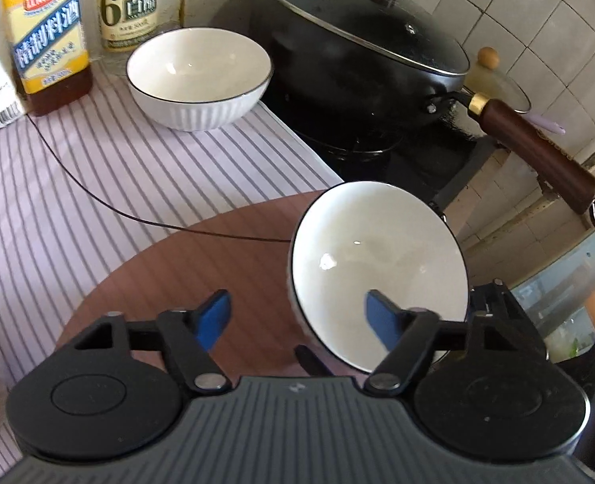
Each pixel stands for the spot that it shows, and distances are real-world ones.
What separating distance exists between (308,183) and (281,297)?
9.9 cm

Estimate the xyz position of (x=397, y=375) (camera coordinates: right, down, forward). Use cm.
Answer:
(2.4, 3.2, 6.4)

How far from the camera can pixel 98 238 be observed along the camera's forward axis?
6.81 inches

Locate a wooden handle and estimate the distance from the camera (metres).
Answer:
[531,151], 0.169 metres

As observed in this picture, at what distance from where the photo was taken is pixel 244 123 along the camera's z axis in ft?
0.814

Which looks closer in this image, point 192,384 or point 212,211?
point 192,384

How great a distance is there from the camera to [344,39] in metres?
0.188

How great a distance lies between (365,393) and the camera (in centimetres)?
5.9

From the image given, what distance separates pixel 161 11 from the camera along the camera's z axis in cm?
24.3

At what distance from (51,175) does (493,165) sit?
2.632 feet

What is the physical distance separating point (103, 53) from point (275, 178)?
22.8cm

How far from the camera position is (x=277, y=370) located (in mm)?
174

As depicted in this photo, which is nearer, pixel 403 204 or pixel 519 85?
pixel 403 204

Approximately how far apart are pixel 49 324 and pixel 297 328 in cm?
17.1

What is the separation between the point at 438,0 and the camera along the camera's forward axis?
1.778 ft

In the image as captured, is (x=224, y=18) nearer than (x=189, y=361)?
No

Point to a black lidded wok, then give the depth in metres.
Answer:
[372, 55], 0.193 metres

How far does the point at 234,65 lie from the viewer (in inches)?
8.56

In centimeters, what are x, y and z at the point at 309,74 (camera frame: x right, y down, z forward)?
(1.1, -14.7, 23.1)
